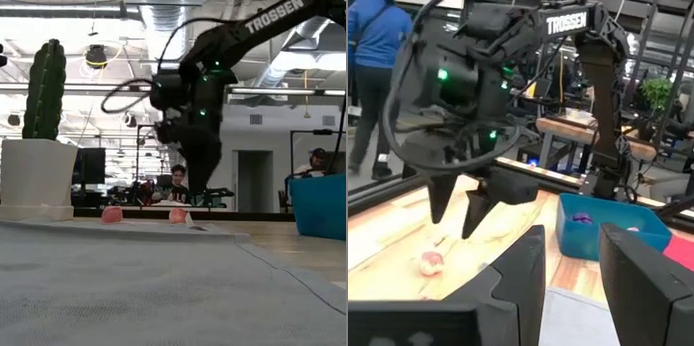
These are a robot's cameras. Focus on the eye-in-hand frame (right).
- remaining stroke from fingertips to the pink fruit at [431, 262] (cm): 26
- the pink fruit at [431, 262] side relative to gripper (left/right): left
